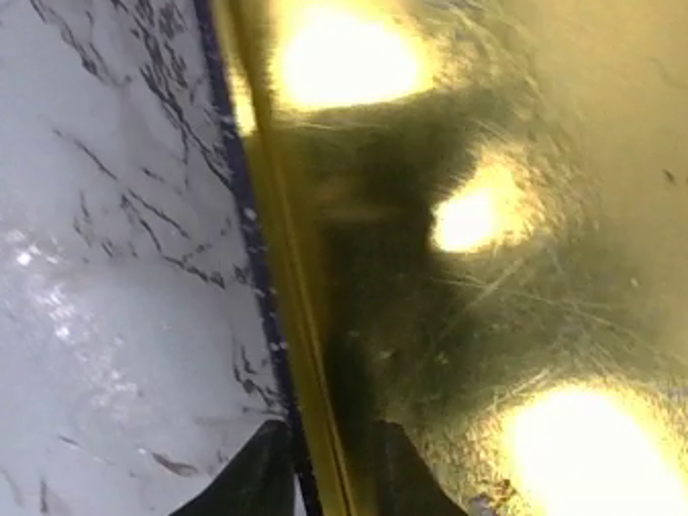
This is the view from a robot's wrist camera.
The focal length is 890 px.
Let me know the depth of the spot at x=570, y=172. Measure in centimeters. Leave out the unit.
16.4
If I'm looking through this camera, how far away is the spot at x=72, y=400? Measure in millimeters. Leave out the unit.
174
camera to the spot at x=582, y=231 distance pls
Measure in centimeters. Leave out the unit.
16.5
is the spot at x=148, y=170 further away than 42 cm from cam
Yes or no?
no
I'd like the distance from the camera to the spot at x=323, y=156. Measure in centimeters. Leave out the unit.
16.4
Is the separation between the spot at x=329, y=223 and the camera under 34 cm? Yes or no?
yes
